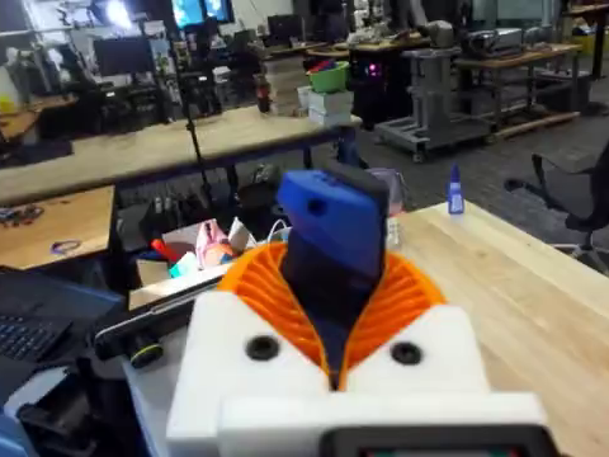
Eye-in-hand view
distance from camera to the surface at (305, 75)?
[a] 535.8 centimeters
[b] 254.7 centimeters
b
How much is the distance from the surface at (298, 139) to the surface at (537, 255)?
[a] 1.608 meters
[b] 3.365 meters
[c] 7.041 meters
a
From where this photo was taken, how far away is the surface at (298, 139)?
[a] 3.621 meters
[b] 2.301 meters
b
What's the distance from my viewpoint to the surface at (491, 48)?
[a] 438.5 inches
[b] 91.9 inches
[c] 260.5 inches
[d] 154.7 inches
d
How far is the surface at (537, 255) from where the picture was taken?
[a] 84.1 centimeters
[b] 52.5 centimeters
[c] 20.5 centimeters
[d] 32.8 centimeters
a
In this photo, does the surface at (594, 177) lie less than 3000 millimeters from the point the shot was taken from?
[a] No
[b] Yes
b
